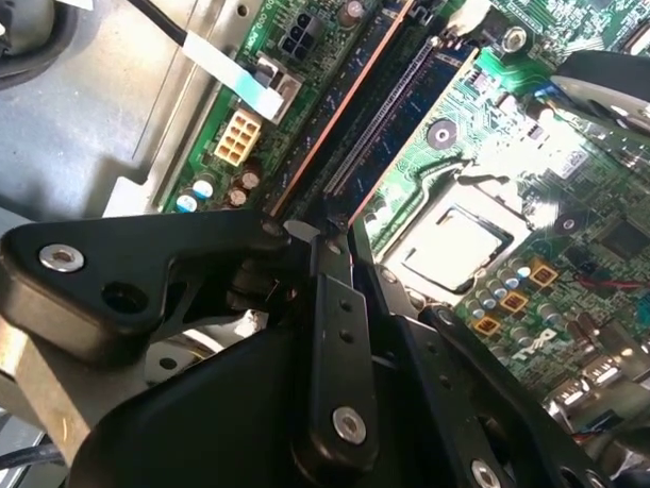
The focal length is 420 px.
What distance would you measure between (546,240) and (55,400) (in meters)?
0.19

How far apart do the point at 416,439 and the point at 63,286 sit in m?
0.06

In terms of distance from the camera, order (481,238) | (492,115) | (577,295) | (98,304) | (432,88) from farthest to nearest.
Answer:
(577,295), (481,238), (492,115), (432,88), (98,304)

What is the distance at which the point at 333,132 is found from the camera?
155mm

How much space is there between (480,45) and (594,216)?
0.10 m

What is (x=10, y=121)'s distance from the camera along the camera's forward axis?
17.2 centimetres

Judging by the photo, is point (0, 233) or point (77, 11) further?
point (0, 233)

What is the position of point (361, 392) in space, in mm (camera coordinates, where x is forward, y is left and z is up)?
(71, -6, -25)

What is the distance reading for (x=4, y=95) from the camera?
0.17 m

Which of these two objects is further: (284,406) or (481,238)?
(481,238)

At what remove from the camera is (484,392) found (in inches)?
3.84

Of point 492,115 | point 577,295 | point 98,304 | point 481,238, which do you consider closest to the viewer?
point 98,304

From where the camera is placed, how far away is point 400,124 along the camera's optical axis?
146 mm

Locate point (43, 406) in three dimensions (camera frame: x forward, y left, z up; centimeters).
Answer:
(6.4, 4.4, -2.5)

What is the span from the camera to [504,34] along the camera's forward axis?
0.473 ft

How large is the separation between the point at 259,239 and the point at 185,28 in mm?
102

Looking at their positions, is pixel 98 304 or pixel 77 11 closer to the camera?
pixel 98 304

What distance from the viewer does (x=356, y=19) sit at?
0.439 feet

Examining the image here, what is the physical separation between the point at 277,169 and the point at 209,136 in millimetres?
29

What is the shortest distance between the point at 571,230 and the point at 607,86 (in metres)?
0.10

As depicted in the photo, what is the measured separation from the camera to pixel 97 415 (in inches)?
2.36

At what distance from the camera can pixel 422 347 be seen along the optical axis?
0.09 metres

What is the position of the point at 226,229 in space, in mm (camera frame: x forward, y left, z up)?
(101, 24, 4)
